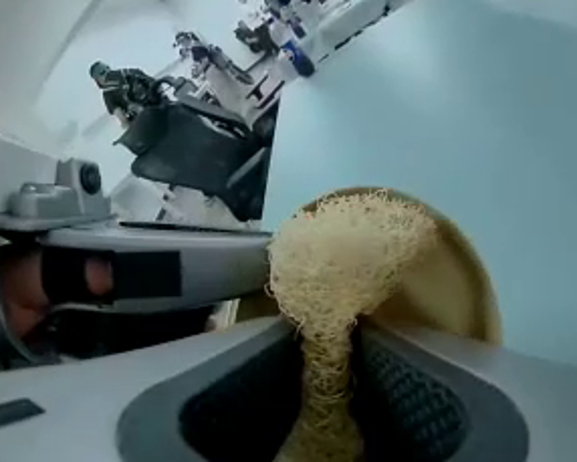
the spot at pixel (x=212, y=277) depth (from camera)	0.138 m
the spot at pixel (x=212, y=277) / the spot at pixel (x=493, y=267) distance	0.250 m
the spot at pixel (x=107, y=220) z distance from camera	0.172 m
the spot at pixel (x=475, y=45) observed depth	0.439 m
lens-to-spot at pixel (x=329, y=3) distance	1.851 m
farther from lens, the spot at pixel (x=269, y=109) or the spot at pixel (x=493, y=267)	the spot at pixel (x=269, y=109)
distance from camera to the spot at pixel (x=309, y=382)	0.112 m
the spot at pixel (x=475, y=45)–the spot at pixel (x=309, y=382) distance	0.623 m
